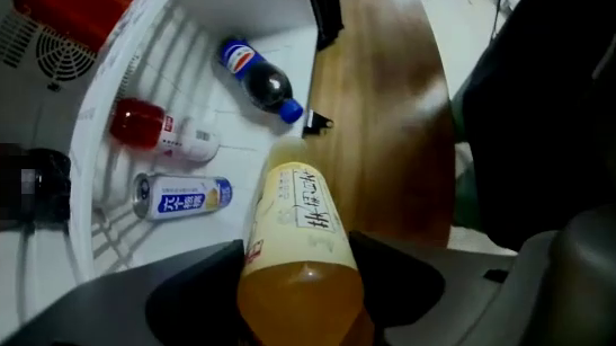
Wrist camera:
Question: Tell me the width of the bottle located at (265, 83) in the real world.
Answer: around 5.1 cm

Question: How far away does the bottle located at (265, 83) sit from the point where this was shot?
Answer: around 21.0 cm

